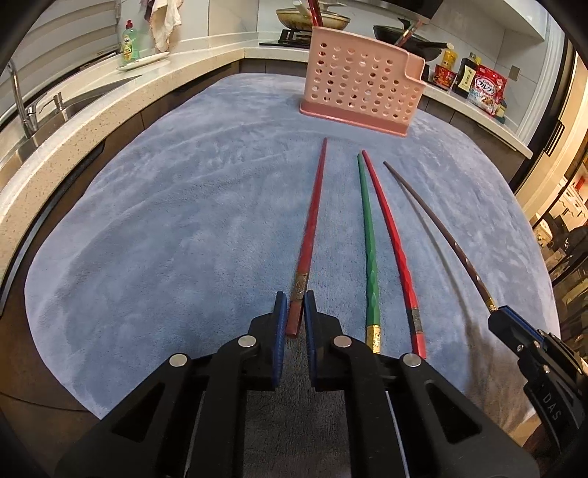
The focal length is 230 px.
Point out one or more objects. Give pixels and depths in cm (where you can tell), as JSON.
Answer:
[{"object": "bright red chopstick", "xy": [396, 244], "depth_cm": 17.6}, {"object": "blue cloth", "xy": [176, 228], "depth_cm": 16.1}, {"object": "green chopstick", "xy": [368, 235], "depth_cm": 17.9}, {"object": "dark red chopstick", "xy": [312, 221], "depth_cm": 18.3}, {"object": "green soap bottle", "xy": [129, 40]}]

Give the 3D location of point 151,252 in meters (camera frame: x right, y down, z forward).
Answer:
(-0.108, 0.010, 0.146)

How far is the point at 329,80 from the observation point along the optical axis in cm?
26.7

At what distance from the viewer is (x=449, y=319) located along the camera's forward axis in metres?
0.143

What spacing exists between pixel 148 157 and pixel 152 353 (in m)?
0.213

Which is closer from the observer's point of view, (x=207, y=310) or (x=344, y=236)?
(x=207, y=310)

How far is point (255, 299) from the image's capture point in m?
0.139

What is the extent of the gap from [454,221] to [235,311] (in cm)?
24.3

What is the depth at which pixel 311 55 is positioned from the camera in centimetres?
23.9

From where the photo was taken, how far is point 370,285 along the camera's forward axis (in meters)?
0.152

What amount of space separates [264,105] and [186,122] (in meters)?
0.127

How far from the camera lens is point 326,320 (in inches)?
3.64

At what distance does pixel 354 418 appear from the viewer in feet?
0.142

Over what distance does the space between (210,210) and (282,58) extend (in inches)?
27.51

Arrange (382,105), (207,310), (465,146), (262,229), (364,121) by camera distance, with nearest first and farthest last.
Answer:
1. (207,310)
2. (262,229)
3. (382,105)
4. (364,121)
5. (465,146)

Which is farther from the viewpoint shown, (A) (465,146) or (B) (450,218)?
(A) (465,146)

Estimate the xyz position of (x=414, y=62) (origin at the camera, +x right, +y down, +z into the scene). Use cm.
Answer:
(19.7, -29.1, 24.8)

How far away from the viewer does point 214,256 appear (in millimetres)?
153
